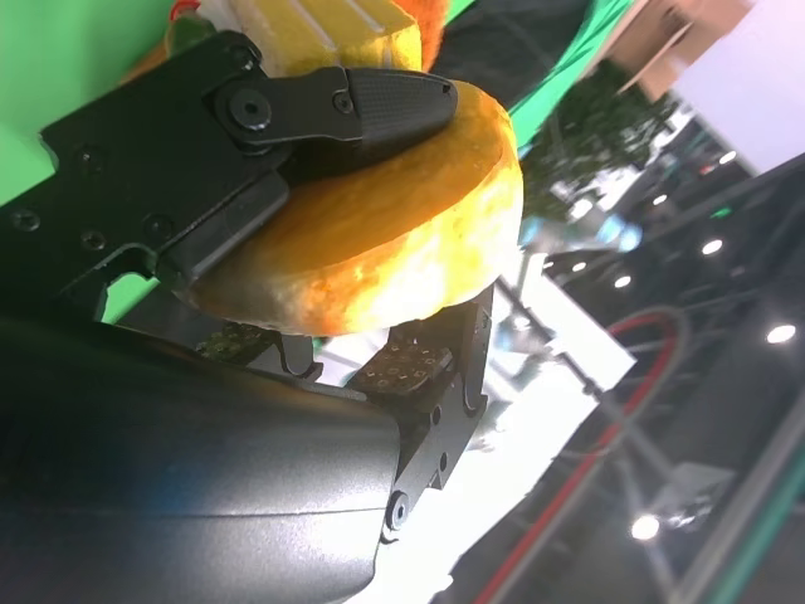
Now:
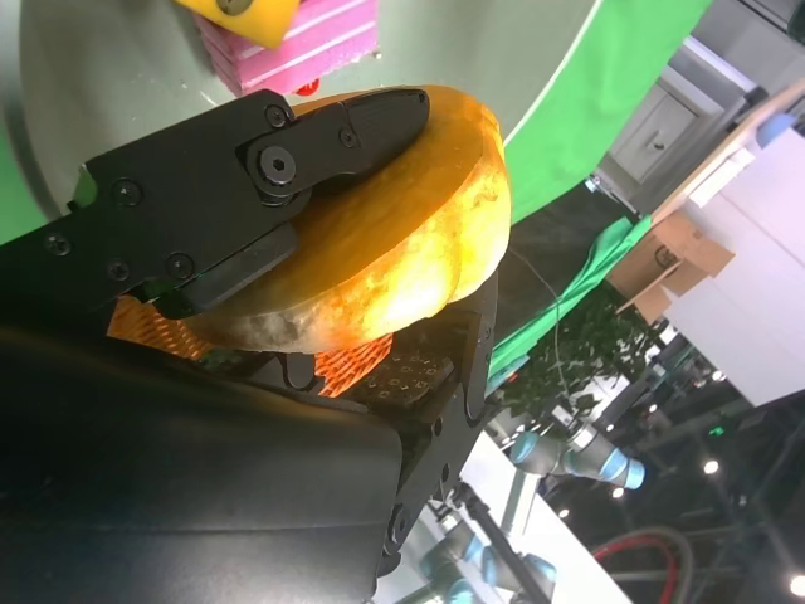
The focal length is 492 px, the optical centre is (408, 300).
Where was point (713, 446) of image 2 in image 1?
[718, 226]
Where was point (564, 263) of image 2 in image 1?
[559, 29]
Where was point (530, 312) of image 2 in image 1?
[526, 85]
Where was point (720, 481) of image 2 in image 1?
[721, 258]
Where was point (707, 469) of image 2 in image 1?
[710, 249]
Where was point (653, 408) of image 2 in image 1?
[662, 198]
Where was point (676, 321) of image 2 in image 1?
[685, 99]
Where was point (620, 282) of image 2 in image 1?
[625, 57]
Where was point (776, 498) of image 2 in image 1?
[771, 266]
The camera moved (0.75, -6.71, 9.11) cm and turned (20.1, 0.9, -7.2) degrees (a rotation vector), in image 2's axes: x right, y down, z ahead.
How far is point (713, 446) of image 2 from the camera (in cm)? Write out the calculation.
Same point in image 1: (718, 226)
Lens distortion: small
Without the rotation = (718, 226) rotated by (-20.1, -0.9, 7.2) degrees = (710, 440)
Disparity in y = 440 - 446 = -6 px, too small to triangulate
Depth by eye ≈ 555.3 cm
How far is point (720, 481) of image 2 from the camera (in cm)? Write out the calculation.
Same point in image 1: (721, 258)
Lens distortion: small
Without the rotation = (721, 258) rotated by (-20.1, -0.9, 7.2) degrees = (716, 475)
Disparity in y = 475 - 481 = -6 px, too small to triangulate
Depth by eye ≈ 548.3 cm
